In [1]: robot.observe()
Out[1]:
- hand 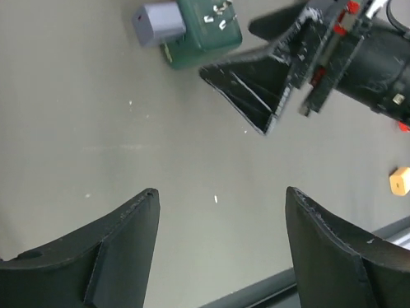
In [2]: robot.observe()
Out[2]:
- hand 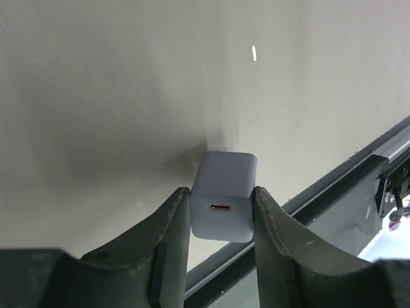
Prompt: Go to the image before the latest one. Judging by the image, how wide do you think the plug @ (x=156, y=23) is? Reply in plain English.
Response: Just about 41 millimetres.

